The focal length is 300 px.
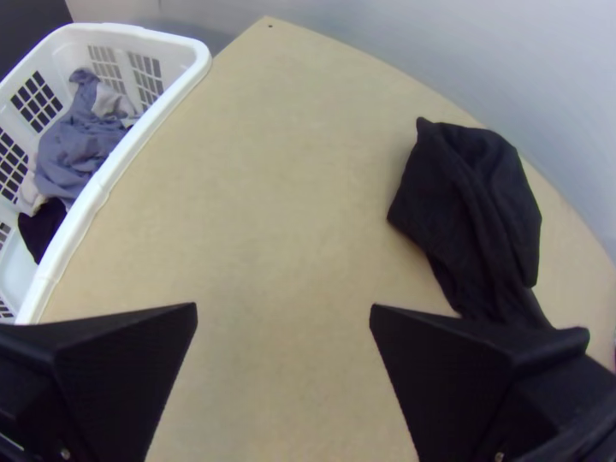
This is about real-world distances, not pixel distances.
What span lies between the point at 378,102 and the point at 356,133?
2.71 inches

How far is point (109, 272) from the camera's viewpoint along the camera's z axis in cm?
21.7

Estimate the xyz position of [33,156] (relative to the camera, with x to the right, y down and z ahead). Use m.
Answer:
(-0.500, -0.143, 0.354)

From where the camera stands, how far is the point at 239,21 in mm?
513

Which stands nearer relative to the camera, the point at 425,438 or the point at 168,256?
the point at 425,438

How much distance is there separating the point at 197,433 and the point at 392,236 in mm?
253

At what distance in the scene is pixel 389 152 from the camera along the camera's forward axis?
0.314 m

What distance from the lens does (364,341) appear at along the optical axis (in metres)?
0.243

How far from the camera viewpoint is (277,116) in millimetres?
302

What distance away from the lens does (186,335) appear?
0.301ft

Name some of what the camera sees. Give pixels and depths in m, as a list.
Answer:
- basket (94, 192): 0.222 m

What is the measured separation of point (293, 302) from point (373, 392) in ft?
0.362

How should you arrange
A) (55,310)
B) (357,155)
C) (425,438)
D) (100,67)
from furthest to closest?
1. (100,67)
2. (357,155)
3. (55,310)
4. (425,438)

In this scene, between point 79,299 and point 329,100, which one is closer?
point 79,299

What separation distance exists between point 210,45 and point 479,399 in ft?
2.590

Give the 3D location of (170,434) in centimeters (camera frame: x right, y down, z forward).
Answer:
(-11.1, 17.1, 18.4)

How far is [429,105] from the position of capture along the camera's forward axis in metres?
0.360

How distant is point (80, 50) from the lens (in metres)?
0.346
